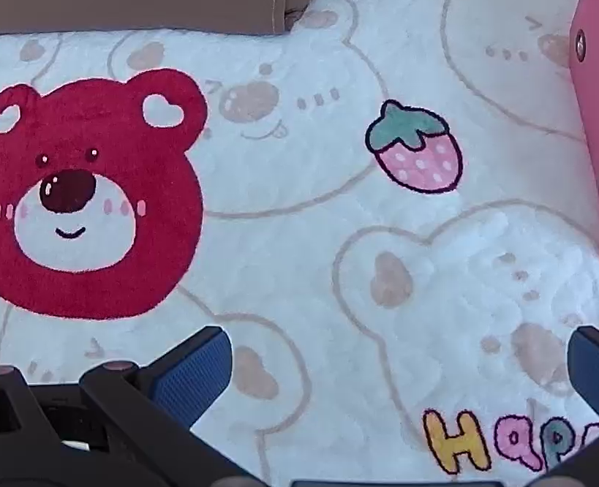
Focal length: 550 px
Operator: How far is point (571, 289) from me, looking through this camera (metres)?
Robot: Its depth is about 0.324 metres.
Operator: Is point (390, 170) less than 0.2 metres away from where the picture was taken? Yes or no?
Robot: No
Operator: Work out how far point (43, 39) is from the camera's viewpoint. Report lengths in metres.
Robot: I'd estimate 0.485 metres.
Operator: Identify the one closer to the camera: point (334, 20) or point (195, 479).
Robot: That would be point (195, 479).
Operator: the depth at point (578, 312) (metres)?
Robot: It's 0.317 metres away.
